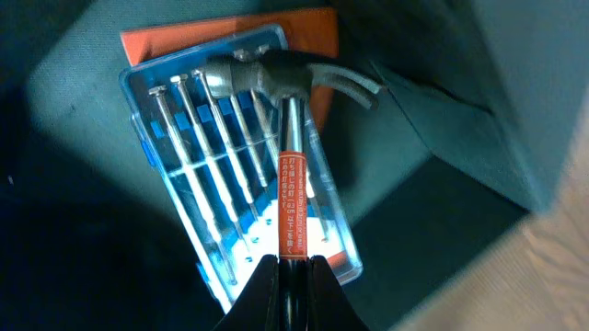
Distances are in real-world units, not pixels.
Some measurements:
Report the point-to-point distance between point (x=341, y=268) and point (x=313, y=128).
roughly 6.5 cm
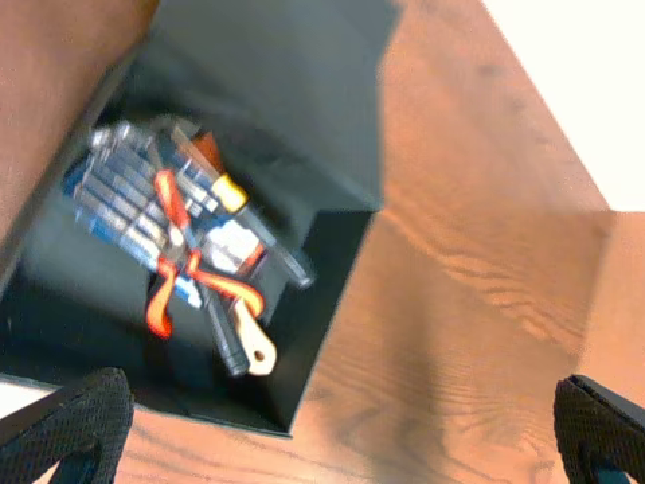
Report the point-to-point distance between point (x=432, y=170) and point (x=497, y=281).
roughly 21.8 cm
